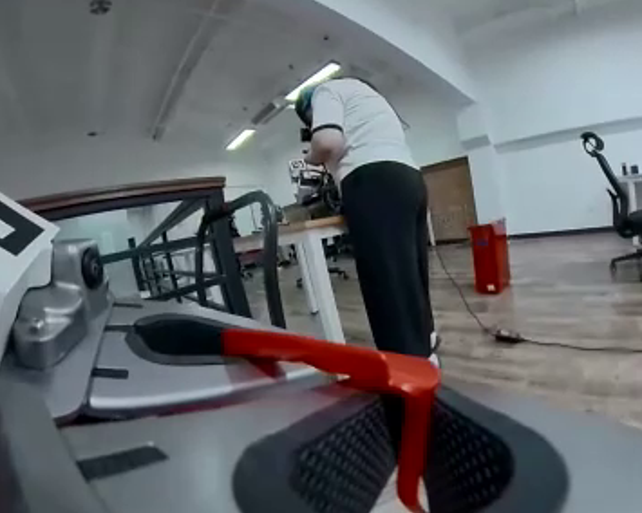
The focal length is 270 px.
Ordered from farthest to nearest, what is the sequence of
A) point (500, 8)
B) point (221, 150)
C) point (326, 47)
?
point (221, 150)
point (326, 47)
point (500, 8)

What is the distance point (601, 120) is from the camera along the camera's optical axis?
2.057 m

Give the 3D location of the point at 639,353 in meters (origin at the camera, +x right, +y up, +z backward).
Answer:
(1.247, -0.444, -0.597)

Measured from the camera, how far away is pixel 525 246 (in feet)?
9.455

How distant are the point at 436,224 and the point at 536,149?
6.951ft

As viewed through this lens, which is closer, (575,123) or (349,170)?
(349,170)

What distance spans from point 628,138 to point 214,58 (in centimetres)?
602.8

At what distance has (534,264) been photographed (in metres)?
2.112

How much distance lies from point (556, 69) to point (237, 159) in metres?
6.607

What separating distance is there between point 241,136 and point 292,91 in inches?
77.01

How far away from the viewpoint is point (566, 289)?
138.5cm

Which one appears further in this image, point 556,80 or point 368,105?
point 556,80

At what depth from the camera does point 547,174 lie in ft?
9.491

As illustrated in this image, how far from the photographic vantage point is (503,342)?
1127mm

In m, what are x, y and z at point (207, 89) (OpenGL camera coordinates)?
(-2.195, 2.907, -4.523)

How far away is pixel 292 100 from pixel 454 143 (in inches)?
111.36

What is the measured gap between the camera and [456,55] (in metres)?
2.848

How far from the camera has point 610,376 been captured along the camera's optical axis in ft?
1.962

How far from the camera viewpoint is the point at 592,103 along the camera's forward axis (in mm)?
2083

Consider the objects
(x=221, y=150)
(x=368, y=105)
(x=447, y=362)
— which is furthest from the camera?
(x=221, y=150)

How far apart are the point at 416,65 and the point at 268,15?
2124 mm

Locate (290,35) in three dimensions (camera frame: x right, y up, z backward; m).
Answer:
(-0.628, 3.113, -3.340)
